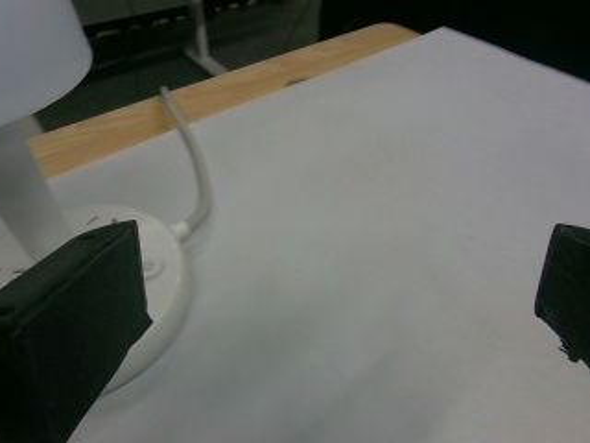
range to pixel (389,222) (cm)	29.4
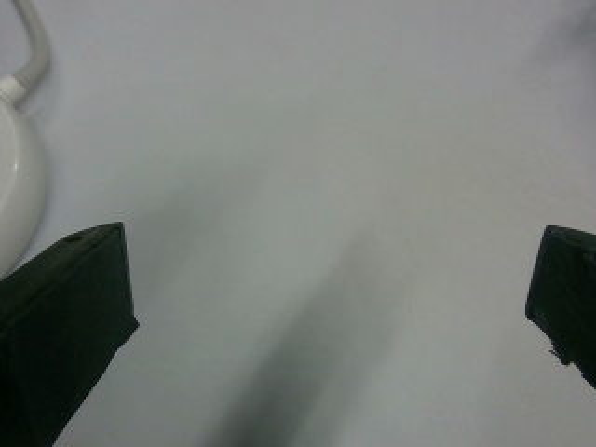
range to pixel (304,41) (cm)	25.2
